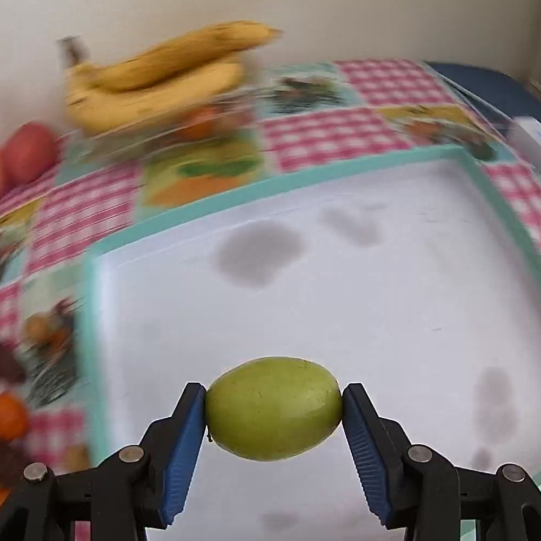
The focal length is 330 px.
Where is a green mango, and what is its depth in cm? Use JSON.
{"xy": [273, 408], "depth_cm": 9.7}
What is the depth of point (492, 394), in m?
0.161
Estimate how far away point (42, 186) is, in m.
0.307
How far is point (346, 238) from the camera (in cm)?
21.5
